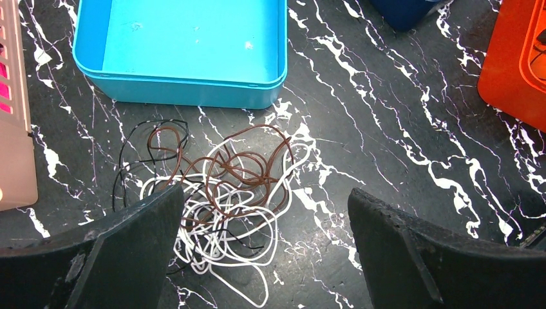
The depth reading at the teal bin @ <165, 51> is 297 millimeters.
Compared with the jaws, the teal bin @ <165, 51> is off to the left.
